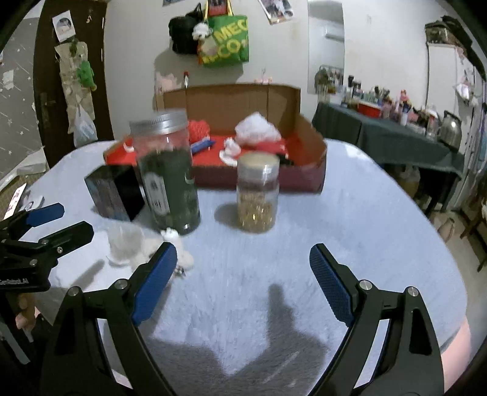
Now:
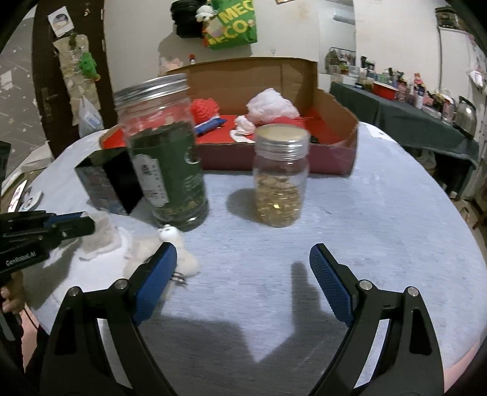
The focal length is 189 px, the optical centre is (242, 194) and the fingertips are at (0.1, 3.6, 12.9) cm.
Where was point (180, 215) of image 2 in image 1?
[178, 222]
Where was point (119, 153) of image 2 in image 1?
[127, 168]
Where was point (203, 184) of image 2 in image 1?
[197, 198]
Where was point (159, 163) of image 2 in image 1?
[164, 180]
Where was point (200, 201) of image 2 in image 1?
[194, 211]
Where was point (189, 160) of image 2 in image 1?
[187, 179]
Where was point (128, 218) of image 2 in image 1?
[132, 224]
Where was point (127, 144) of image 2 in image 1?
[136, 163]
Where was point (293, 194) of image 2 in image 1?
[267, 208]
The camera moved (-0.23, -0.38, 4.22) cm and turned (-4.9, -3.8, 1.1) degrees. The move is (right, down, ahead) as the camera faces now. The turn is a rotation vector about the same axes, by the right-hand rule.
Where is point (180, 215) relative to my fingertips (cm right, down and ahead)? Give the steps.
Match in image 1: (178, 222)
Lens distortion: too large to triangulate
Estimated depth ≈ 14.9 cm
Right of the camera = (x - centre x) · depth / focal length = (180 - 242) · 14.9 / 189 = -4.9 cm
Down from the camera = (y - centre y) · depth / focal length = (215 - 194) · 14.9 / 189 = 1.7 cm
From the fingertips = (right, down, depth) - fingertips = (-4.9, 1.7, 14.9) - (0.1, 3.6, 12.9) = (-5.0, -1.9, 2.0) cm
Would closing now pinch that exact spot? no
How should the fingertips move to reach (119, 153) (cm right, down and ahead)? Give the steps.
Match in image 1: (127, 168)
Lens distortion: too large to triangulate
Estimated depth ≈ 16.0 cm
Right of the camera ≈ -12.6 cm
Down from the camera ≈ -4.3 cm
From the fingertips = (right, down, depth) - fingertips = (-12.6, -4.3, 16.0) - (0.1, 3.6, 12.9) = (-12.7, -7.9, 3.1) cm
Would closing now pinch that exact spot? no
